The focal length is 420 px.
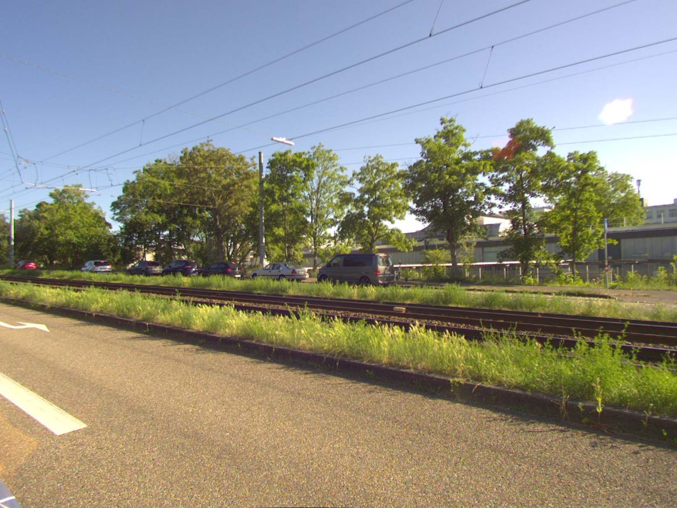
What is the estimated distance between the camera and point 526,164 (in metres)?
27.8

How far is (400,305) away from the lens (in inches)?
536

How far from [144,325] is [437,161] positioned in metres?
24.2

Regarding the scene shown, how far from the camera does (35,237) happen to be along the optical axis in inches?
2723

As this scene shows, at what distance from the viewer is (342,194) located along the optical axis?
3472 centimetres

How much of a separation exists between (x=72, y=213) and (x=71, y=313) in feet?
196

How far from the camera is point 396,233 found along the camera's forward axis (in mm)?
34976

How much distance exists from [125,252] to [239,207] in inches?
733

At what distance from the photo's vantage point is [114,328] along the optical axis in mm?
8889

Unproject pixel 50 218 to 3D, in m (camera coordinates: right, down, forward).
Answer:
(-42.46, -5.13, 59.41)

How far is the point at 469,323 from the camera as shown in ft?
32.8

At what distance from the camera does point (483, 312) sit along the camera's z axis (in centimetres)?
1205

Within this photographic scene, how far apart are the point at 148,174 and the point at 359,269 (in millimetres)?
35078

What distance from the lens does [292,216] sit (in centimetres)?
3986

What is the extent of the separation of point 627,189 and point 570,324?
86.3 meters

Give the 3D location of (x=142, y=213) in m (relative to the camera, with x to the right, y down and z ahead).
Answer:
(-22.36, -4.50, 46.60)

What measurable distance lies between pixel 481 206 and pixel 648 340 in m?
19.5

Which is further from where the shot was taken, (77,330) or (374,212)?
(374,212)

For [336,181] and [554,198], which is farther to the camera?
[336,181]

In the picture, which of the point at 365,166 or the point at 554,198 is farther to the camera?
the point at 365,166

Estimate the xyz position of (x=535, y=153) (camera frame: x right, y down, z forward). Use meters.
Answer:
(12.44, -6.20, 27.76)

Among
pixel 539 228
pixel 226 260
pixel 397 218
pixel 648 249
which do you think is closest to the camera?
pixel 539 228

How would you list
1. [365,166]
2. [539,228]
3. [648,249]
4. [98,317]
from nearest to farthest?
[98,317] → [539,228] → [365,166] → [648,249]
